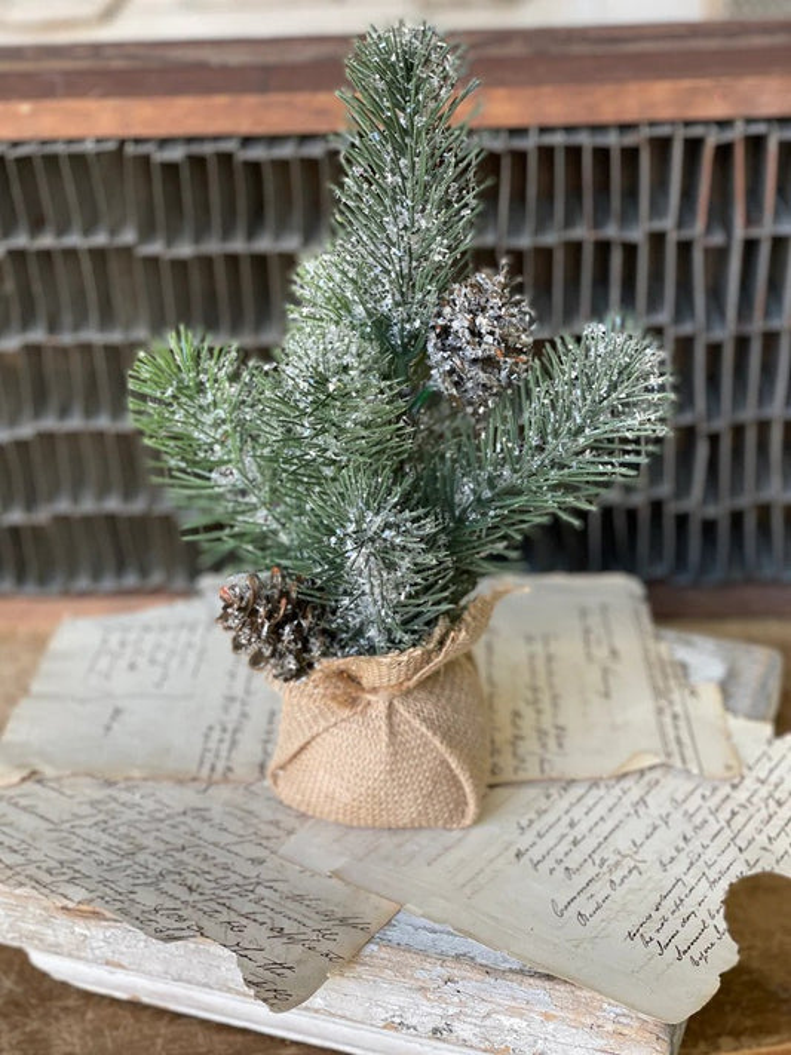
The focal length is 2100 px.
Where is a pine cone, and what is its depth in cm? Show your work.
Location: (480, 340)
Endpoints: (465, 408), (503, 264)
Span in pixels = sqrt((503 - 465)**2 + (408 - 264)**2) = 149 px
Real span ~ 5.2 cm
Distance = focal length * real span / span in pixels = 2100 * 5.2 / 149 = 73.3 cm
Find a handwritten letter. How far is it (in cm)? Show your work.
Location: (591, 876)
Endpoints: (293, 858), (787, 871)
Span in pixels = sqrt((787 - 293)**2 + (871 - 858)**2) = 494 px
Real span ~ 18.4 cm
Distance = focal length * real span / span in pixels = 2100 * 18.4 / 494 = 78.2 cm
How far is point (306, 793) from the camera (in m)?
0.81
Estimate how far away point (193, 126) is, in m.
0.93
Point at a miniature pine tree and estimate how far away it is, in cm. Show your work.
Location: (394, 390)
Endpoints: (296, 675), (456, 52)
Span in pixels = sqrt((456 - 296)**2 + (675 - 52)**2) = 643 px
Real span ~ 22.8 cm
Distance = focal length * real span / span in pixels = 2100 * 22.8 / 643 = 74.5 cm
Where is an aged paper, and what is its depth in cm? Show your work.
Location: (591, 687)
Endpoints: (487, 631), (739, 764)
Span in pixels = sqrt((739 - 487)**2 + (764 - 631)**2) = 285 px
Real span ~ 12.3 cm
Distance = focal length * real span / span in pixels = 2100 * 12.3 / 285 = 90.6 cm
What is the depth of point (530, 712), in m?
0.89
